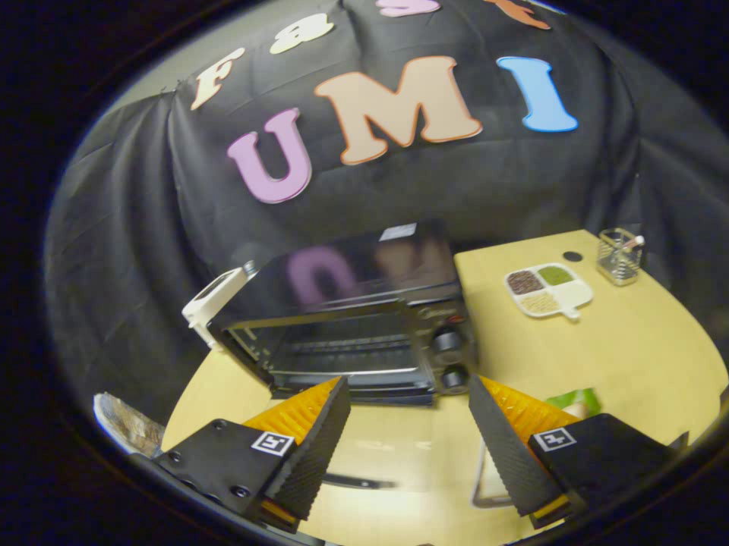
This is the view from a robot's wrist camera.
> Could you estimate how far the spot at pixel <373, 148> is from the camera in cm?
56.7 cm
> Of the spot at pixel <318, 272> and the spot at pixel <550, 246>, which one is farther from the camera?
the spot at pixel <550, 246>
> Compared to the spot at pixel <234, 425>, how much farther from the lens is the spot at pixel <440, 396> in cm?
21.7 cm
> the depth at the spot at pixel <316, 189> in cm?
67.7 cm
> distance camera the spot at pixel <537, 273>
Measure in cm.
43.1 cm
